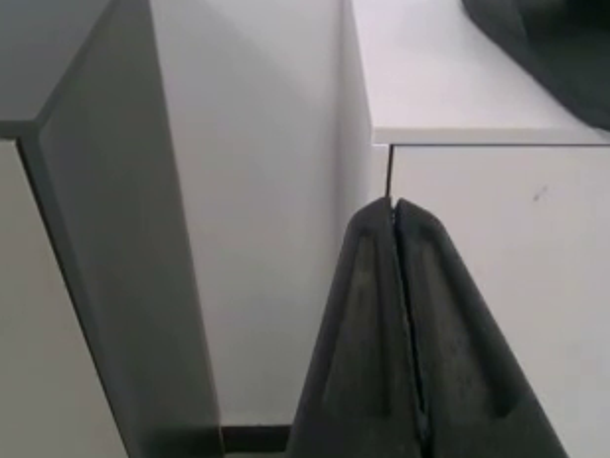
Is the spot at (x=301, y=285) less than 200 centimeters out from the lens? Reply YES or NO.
YES.
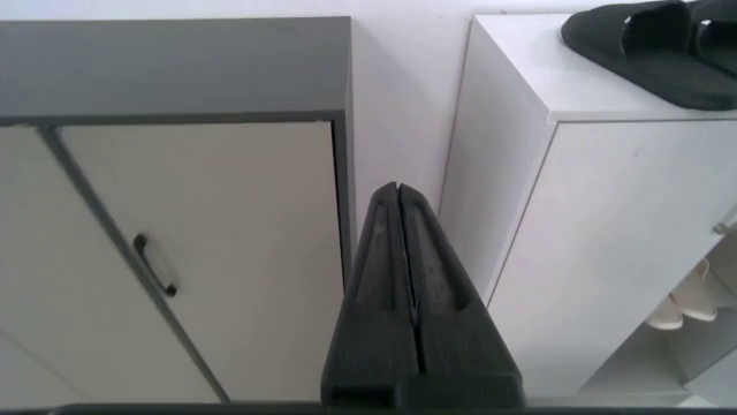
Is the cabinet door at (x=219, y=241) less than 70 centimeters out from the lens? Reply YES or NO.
YES.
